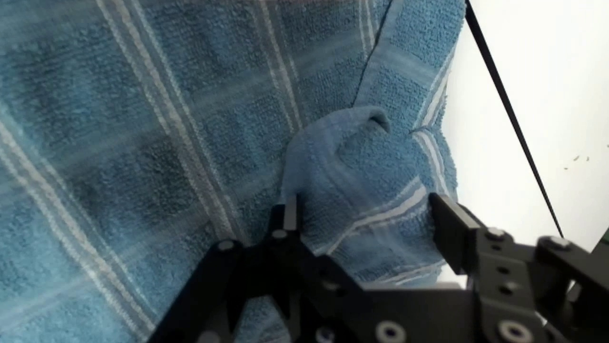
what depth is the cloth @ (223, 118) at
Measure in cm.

15.0 cm.

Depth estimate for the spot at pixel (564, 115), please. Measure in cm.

30.2 cm.

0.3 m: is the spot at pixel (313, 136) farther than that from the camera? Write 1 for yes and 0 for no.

0

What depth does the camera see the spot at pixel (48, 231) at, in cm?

13.3 cm.

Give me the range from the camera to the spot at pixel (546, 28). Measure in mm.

252 mm.

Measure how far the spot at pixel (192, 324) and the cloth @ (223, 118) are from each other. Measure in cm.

9.3 cm.

